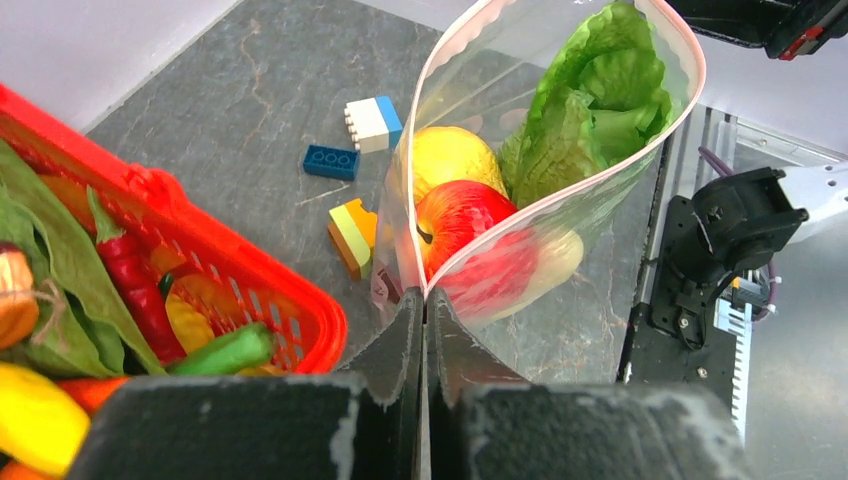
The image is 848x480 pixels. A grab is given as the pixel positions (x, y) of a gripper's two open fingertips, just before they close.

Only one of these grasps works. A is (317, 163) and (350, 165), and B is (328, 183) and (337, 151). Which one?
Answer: B

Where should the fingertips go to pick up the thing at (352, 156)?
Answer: [[323, 191], [342, 144]]

